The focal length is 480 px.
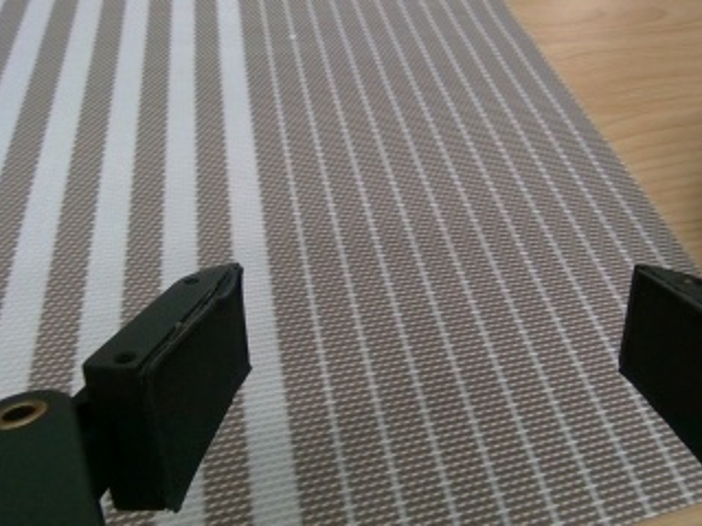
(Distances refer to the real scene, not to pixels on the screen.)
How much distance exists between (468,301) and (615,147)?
11.2cm

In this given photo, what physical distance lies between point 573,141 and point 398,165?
82mm

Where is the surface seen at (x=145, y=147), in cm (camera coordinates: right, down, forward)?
(-7.9, -4.5, 19.3)

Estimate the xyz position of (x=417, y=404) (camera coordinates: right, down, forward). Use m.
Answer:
(0.019, 0.040, 0.135)

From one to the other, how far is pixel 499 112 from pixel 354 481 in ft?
0.552

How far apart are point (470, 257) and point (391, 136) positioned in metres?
0.067

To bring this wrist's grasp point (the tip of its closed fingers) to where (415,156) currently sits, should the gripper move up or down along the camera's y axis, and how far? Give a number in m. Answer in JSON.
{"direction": "up", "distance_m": 0.051}

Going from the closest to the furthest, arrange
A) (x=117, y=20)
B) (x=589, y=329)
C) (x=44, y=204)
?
1. (x=589, y=329)
2. (x=44, y=204)
3. (x=117, y=20)

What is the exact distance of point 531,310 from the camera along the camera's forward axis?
0.504 ft

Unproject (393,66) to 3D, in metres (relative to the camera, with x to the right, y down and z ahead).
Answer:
(0.021, -0.096, 0.231)

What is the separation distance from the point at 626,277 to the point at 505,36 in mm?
158

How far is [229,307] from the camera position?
8.9cm

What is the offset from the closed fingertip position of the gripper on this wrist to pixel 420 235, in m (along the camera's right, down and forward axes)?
(0.005, -0.017, 0.058)

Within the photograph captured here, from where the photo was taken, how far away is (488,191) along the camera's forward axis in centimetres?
18.4

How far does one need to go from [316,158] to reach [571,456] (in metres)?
0.137

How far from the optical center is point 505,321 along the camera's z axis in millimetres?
151

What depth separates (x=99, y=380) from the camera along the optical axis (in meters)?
0.065

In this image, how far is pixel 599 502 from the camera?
120 mm

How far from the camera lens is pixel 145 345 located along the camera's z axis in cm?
6.9

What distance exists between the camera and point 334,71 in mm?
227

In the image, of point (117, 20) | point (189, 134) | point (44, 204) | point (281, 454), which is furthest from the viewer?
point (117, 20)

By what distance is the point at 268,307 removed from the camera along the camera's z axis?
15.2 centimetres

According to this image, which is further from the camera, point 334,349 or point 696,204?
point 696,204

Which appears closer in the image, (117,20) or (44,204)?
(44,204)

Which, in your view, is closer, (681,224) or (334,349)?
(334,349)

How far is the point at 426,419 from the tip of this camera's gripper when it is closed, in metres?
0.042

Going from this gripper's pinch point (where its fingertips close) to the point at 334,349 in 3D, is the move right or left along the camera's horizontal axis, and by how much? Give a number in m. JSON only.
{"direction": "left", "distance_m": 0.024}
